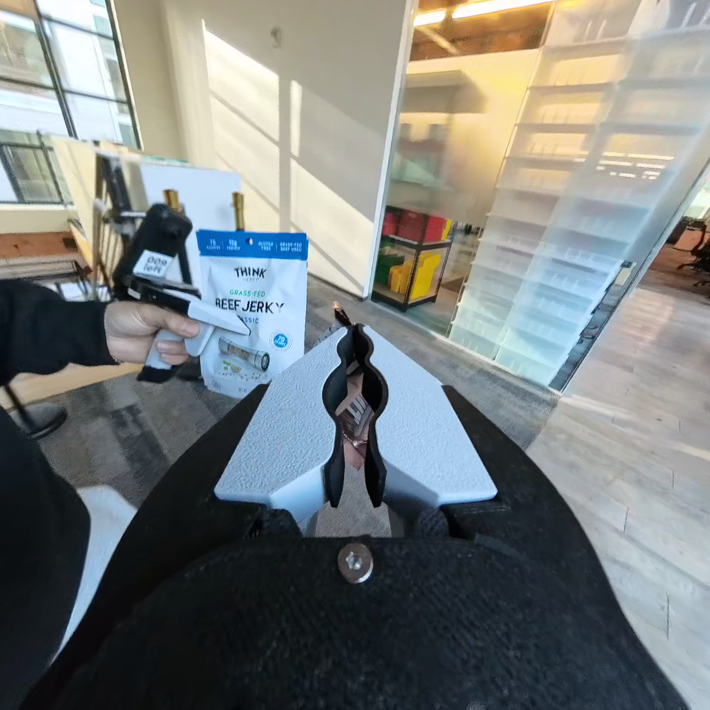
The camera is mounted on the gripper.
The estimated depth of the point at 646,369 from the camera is 262.7 cm.
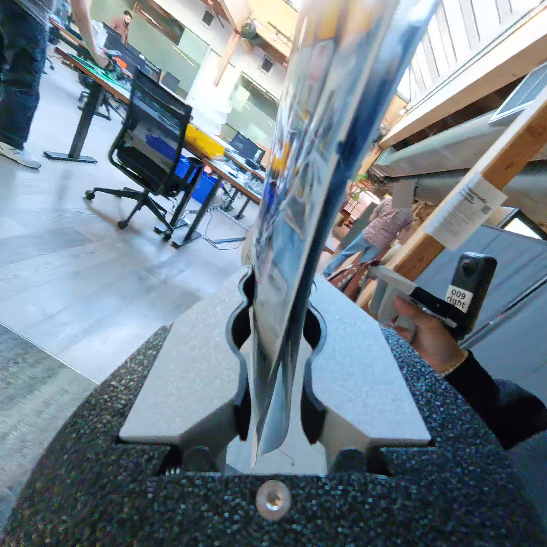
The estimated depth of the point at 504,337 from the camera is 190.8 cm.
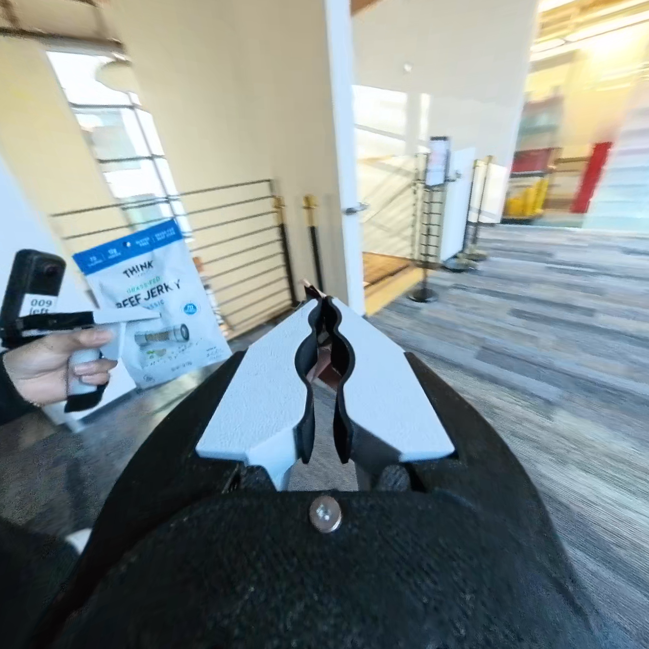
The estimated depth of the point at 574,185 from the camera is 402.5 cm.
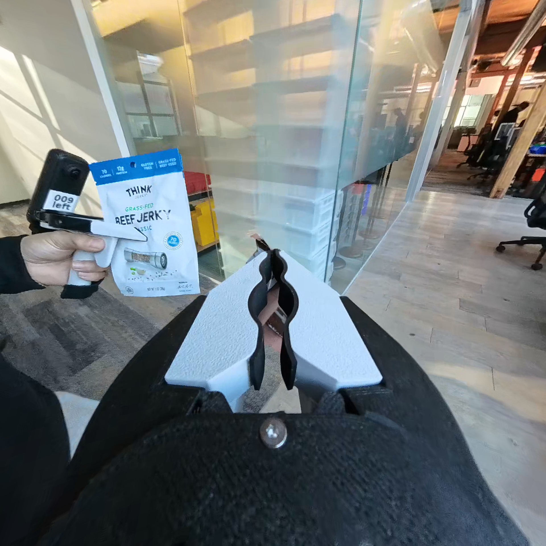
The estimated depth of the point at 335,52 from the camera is 91.0 cm.
